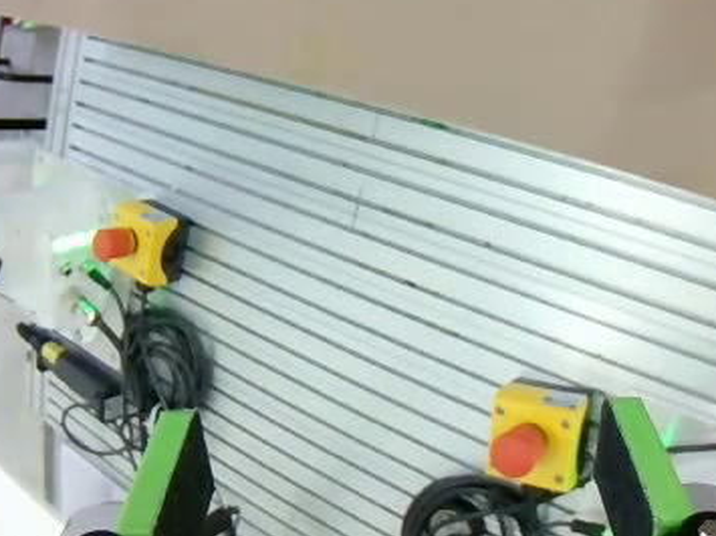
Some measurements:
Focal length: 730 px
**Question:** What's the distance from my viewpoint to the spot at (525,23)? Tell me briefly.
**Answer:** Somewhere near 455 mm.

**Question:** Please report the distance between the lens and the spot at (426,17). Answer in a sentence.
**Answer:** It's 492 mm away.

**Question:** Next: the spot at (450,43) or the spot at (1,103), which is closer to the camera? Answer in a sentence.
**Answer:** It looks like the spot at (450,43) is nearer.

**Question:** which one is more distant the spot at (142,412) or the spot at (543,329)
Answer in a sentence.
**Answer:** The more distant is the spot at (142,412).

